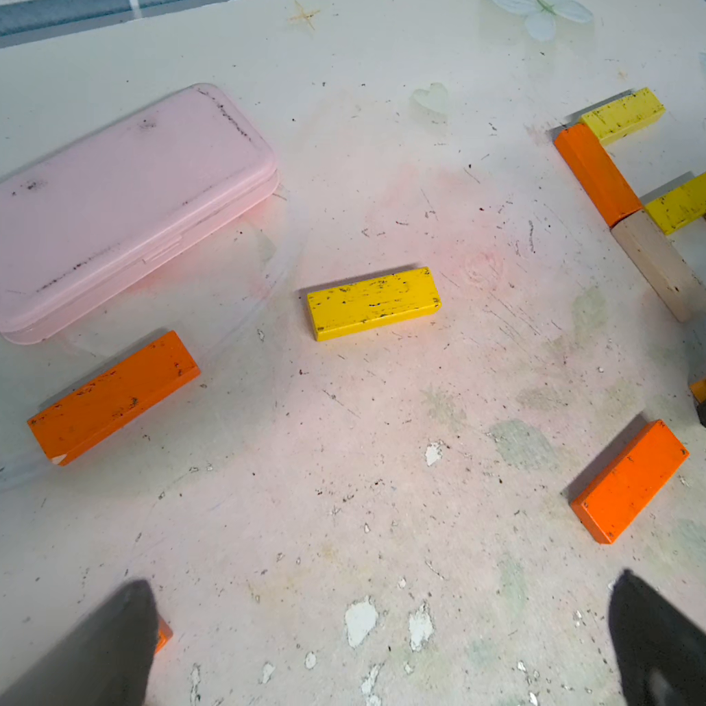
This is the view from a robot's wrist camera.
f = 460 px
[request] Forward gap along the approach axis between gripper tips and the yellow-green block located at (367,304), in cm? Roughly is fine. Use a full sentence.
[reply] The axial distance from the jaws to the yellow-green block located at (367,304) is 22 cm.
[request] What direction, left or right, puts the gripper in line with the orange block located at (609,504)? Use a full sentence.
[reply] Relative to the end effector, the orange block located at (609,504) falls on the right.
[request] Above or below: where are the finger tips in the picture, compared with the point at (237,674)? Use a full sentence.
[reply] In the picture, the finger tips are above the point at (237,674).
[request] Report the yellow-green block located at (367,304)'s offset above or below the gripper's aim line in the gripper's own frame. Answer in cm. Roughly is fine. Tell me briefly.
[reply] You'd move 4 cm down.
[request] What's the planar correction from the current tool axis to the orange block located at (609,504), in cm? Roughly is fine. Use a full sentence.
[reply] It's 14 cm right and 14 cm down in the gripper's frame.
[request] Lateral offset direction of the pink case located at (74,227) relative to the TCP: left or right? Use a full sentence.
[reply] Relative to the end effector, the pink case falls on the left.
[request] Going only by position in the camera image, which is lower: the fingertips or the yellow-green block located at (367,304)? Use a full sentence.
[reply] The fingertips are lower in the camera image.
